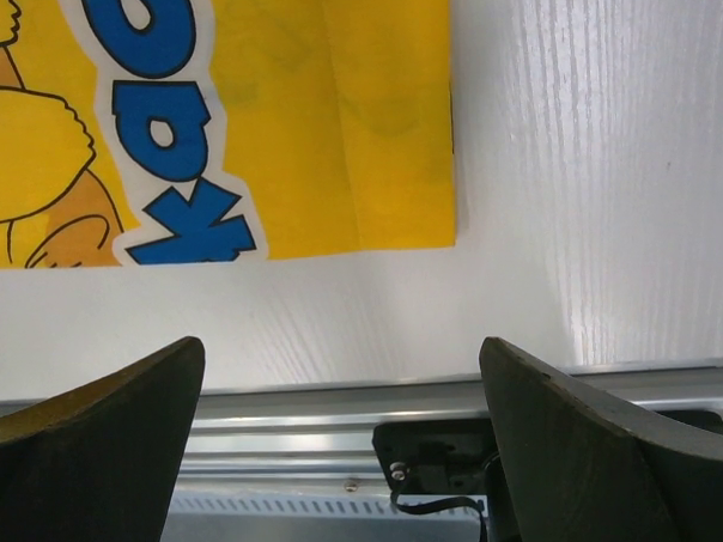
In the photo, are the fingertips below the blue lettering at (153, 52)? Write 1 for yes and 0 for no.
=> 1
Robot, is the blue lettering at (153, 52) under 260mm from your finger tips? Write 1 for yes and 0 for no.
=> 1
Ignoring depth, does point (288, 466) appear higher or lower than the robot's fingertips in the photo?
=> lower
